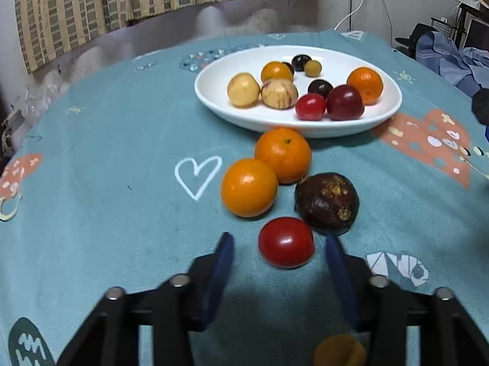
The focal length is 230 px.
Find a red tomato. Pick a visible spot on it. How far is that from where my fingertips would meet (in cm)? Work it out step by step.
Where the fingertips would meet: pixel (277, 238), depth ≈ 13.1 cm
Red tomato: pixel (286, 247), depth ≈ 12.1 cm
Forward = object depth − fingertip depth = 12.1 − 13.1 = -1.0 cm
Right of the fingertips ≈ 0.5 cm
Down from the fingertips ≈ 0.3 cm
Total distance = √(forward² + right² + down²) = √((-1.0)² + 0.5² + 0.3²) = 1.2 cm
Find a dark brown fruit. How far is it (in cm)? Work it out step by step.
Location: (327, 202)
Edge pixels: (294, 203), (359, 203)
Size in pixels = 359 − 294 = 65 px
Actual size ≈ 4.4 cm
Depth = focal length × actual size / size in pixels = 230 × 4.4 / 65 = 15.6 cm
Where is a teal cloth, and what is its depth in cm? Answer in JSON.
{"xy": [92, 184], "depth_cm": 17.4}
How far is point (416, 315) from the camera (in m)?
0.060
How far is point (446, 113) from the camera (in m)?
0.262
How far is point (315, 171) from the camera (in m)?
0.189
